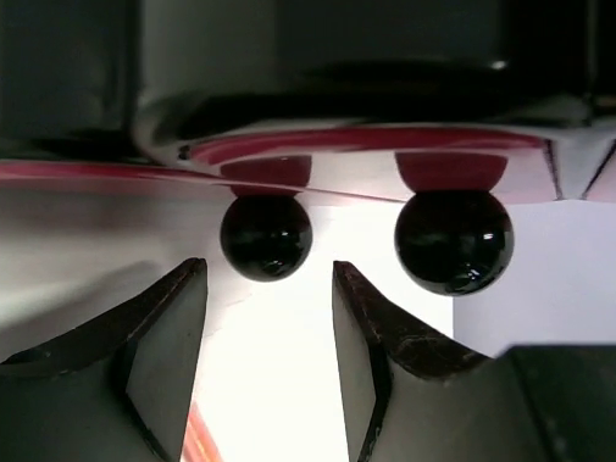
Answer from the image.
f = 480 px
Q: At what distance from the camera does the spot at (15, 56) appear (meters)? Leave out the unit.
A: 0.061
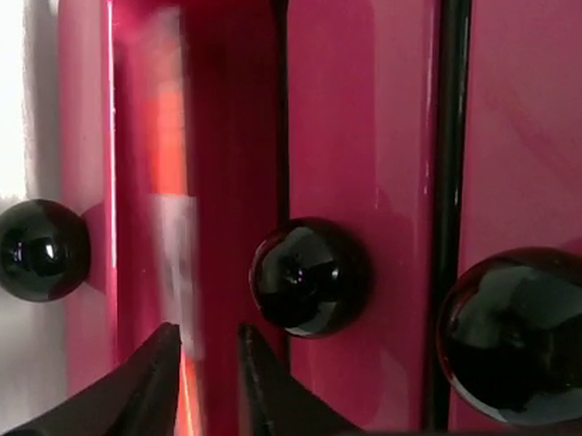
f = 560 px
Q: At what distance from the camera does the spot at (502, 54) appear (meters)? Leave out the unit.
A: 0.109
